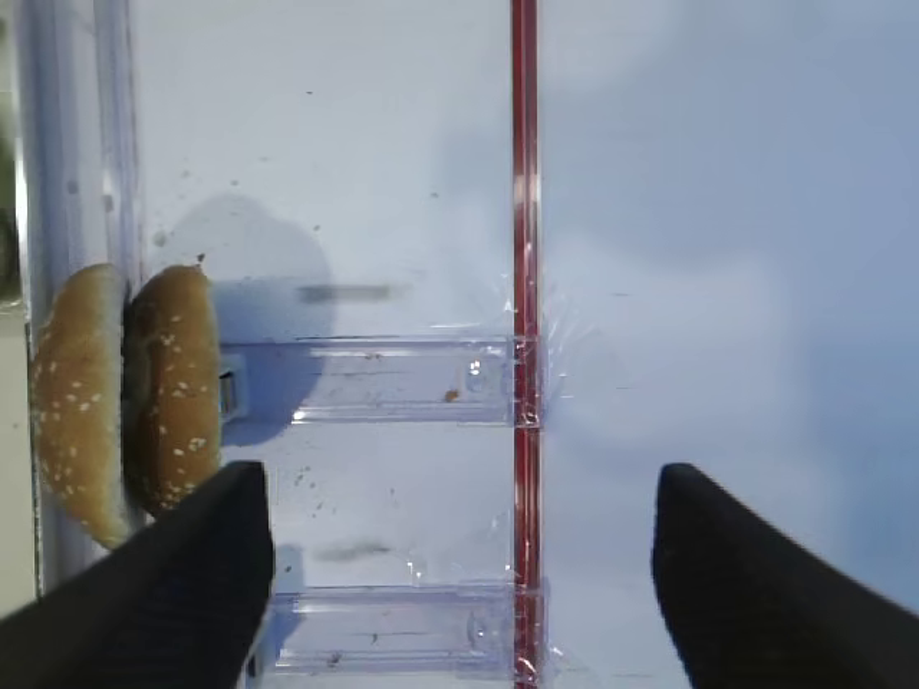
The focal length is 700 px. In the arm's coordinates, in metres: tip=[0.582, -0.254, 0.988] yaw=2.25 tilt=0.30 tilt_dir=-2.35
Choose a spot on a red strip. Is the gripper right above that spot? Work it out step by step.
Red strip: at (527, 523)
Where the gripper would land: (473, 365)
Gap right in the picture ≈ 0.023 m
Gap up in the picture ≈ -0.067 m
Picture right, in the arm's axes = (cos(yaw), sin(yaw)) = (cos(2.25), sin(2.25)) = (-0.628, 0.778)
Picture up, in the arm's axes = (-sin(yaw), cos(yaw)) = (-0.778, -0.628)
Move = gap right * picture right + gap up * picture up = 0.023 * (-0.628, 0.778) + (-0.067) * (-0.778, -0.628) = (0.038, 0.060) m
New position = tip + move = (0.582, -0.254) + (0.038, 0.060) = (0.620, -0.194) m
Distance to move = sqrt(0.038^2 + 0.060^2) = 0.071 m
Lined up (within 0.02 m)? 0.071 >= 0.02, so no
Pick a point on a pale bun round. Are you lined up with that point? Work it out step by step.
Pale bun round: at (75, 376)
Where the gripper would land: (473, 365)
Gap right in the picture ≈ -0.110 m
Gap up in the picture ≈ 0.010 m
Picture right, in the arm's axes = (cos(yaw), sin(yaw)) = (cos(2.25), sin(2.25)) = (-0.628, 0.778)
Picture up, in the arm's axes = (-sin(yaw), cos(yaw)) = (-0.778, -0.628)
Move = gap right * picture right + gap up * picture up = -0.110 * (-0.628, 0.778) + 0.010 * (-0.778, -0.628) = (0.061, -0.092) m
New position = tip + move = (0.582, -0.254) + (0.061, -0.092) = (0.643, -0.346) m
Distance to move = sqrt(0.061^2 + (-0.092)^2) = 0.110 m
Lined up (within 0.02 m)? 0.110 >= 0.02, so no
